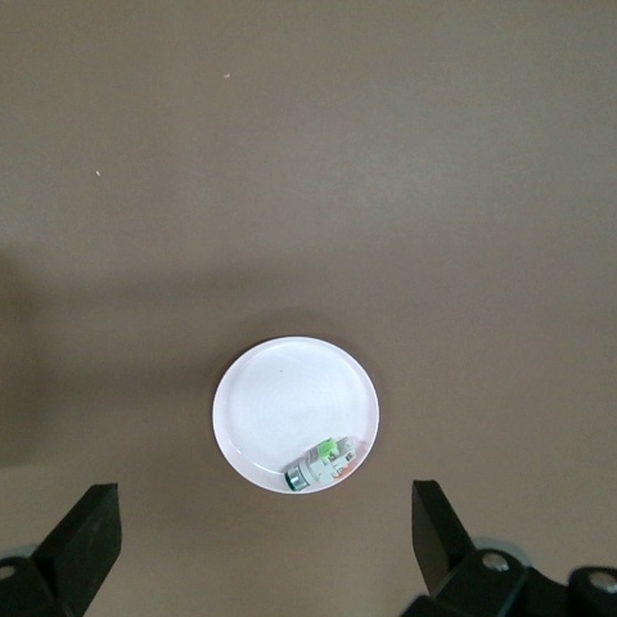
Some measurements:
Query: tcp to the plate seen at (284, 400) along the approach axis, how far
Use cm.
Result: approximately 39.1 centimeters
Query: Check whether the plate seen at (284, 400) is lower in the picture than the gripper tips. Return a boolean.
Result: false
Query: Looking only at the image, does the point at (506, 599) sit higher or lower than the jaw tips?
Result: lower
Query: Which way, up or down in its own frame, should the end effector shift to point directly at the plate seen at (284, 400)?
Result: down
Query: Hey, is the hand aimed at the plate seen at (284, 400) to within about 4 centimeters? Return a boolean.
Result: false
